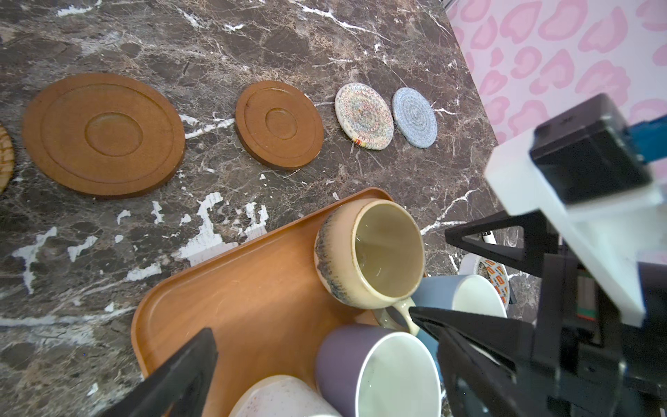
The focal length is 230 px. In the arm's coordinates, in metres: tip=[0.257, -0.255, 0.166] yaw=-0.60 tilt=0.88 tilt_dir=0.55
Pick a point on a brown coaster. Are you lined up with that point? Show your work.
Brown coaster: pixel (105, 135)
Going straight down, the gripper lands at: (250, 312)
Error right in the image ≈ -0.138 m
Error up in the image ≈ 0.141 m
Image right, in the arm's axes = (cos(yaw), sin(yaw)) = (cos(-0.60), sin(-0.60)) = (0.825, -0.565)
Image up, in the arm's axes = (-sin(yaw), cos(yaw)) = (0.565, 0.825)
Move = error right · image right + error up · image up = -0.138 · (0.825, -0.565) + 0.141 · (0.565, 0.825) = (-0.034, 0.194) m
Goal = tip + move = (0.257, -0.255) + (-0.034, 0.194) = (0.223, -0.061) m
Distance to move = √((-0.034)² + 0.194²) = 0.197 m
Lined up (within 0.02 m)? 0.197 ≥ 0.02, so no
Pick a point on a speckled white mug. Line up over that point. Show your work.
Speckled white mug: pixel (281, 395)
Going straight down, the gripper lands at: (250, 312)
Error right in the image ≈ 0.015 m
Error up in the image ≈ -0.047 m
Image right, in the arm's axes = (cos(yaw), sin(yaw)) = (cos(-0.60), sin(-0.60)) = (0.825, -0.565)
Image up, in the arm's axes = (-sin(yaw), cos(yaw)) = (0.565, 0.825)
Move = error right · image right + error up · image up = 0.015 · (0.825, -0.565) + (-0.047) · (0.565, 0.825) = (-0.014, -0.047) m
Goal = tip + move = (0.257, -0.255) + (-0.014, -0.047) = (0.243, -0.302) m
Distance to move = √((-0.014)² + (-0.047)²) = 0.049 m
Lined up before the move (within 0.02 m)? 0.049 ≥ 0.02, so no
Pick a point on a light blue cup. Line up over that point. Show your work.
Light blue cup: pixel (459, 293)
Going straight down, the gripper lands at: (250, 312)
Error right in the image ≈ 0.173 m
Error up in the image ≈ 0.016 m
Image right, in the arm's axes = (cos(yaw), sin(yaw)) = (cos(-0.60), sin(-0.60)) = (0.825, -0.565)
Image up, in the arm's axes = (-sin(yaw), cos(yaw)) = (0.565, 0.825)
Move = error right · image right + error up · image up = 0.173 · (0.825, -0.565) + 0.016 · (0.565, 0.825) = (0.152, -0.085) m
Goal = tip + move = (0.257, -0.255) + (0.152, -0.085) = (0.409, -0.340) m
Distance to move = √(0.152² + (-0.085)²) = 0.174 m
Lined up before the move (within 0.02 m)? 0.174 ≥ 0.02, so no
